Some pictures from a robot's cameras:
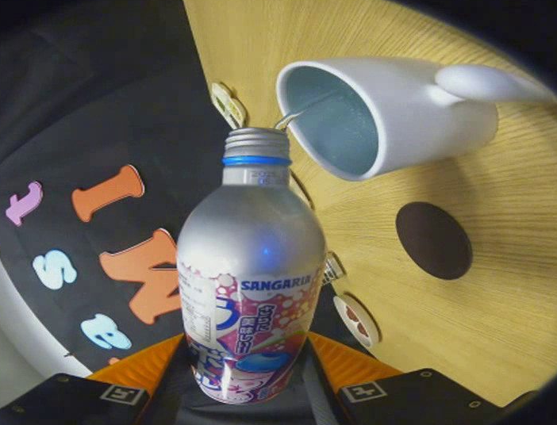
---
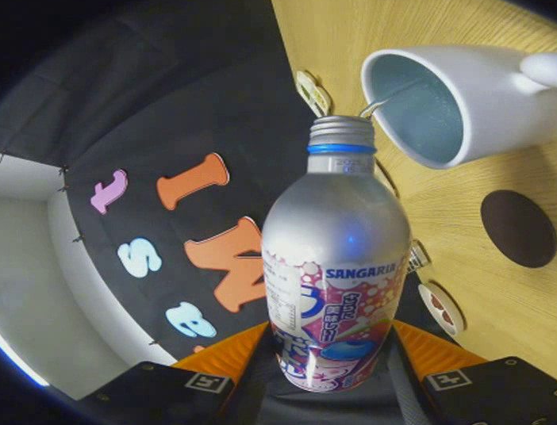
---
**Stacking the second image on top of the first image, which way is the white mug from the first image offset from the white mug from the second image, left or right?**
left

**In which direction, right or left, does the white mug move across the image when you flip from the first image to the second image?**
right

